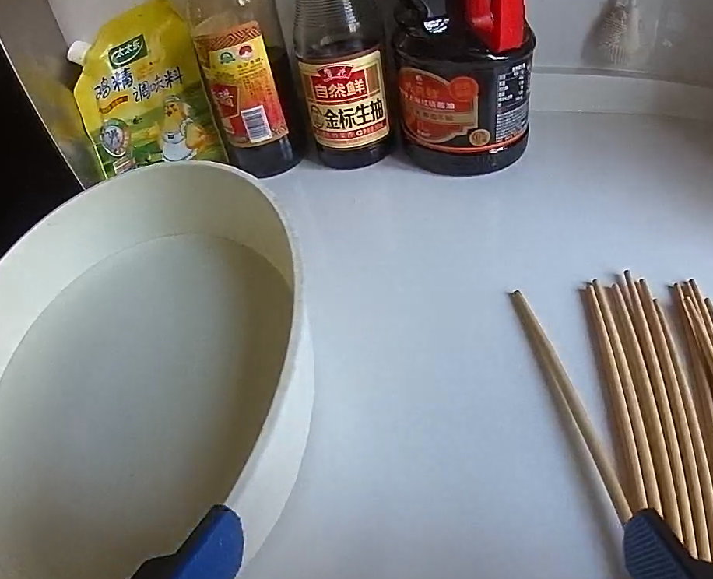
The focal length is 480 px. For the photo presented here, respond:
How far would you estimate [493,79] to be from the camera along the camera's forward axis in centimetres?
28.8

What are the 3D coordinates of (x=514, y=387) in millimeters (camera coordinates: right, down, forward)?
(83, 51, 237)

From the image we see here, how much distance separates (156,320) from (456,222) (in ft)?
0.684

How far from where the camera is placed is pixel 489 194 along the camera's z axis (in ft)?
1.104

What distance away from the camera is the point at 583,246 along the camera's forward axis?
0.958ft

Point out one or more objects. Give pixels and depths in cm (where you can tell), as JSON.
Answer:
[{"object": "basin", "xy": [280, 260]}, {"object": "yellow pouch", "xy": [148, 89], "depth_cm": 37.3}]

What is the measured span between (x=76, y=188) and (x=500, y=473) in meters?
0.410

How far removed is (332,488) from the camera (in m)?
0.222

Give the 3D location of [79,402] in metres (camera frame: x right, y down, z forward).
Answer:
(-0.178, 0.061, 0.260)

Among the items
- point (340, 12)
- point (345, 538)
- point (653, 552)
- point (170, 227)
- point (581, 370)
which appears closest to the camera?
point (653, 552)

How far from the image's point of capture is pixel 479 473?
21.2cm

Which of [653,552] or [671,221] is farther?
[671,221]

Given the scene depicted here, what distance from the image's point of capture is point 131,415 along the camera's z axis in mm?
247

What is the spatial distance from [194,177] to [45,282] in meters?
0.153

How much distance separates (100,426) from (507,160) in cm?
33.3

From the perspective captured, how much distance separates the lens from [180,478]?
21.7cm

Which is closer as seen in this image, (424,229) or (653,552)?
(653,552)

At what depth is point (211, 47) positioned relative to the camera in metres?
0.300
